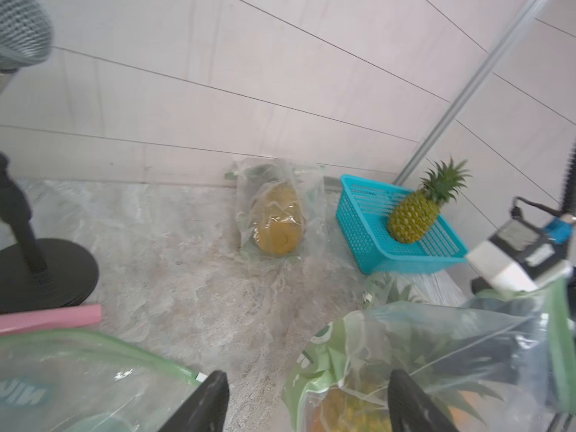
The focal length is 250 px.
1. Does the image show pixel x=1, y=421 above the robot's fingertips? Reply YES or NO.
NO.
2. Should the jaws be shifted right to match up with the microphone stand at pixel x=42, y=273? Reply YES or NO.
NO
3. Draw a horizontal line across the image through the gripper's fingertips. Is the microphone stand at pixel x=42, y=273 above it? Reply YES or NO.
YES.
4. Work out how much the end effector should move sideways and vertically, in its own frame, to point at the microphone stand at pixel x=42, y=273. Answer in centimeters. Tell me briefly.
It's 33.3cm to the left and 9.7cm down.
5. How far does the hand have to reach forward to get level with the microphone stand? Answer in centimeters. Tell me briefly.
It's 20.0cm.
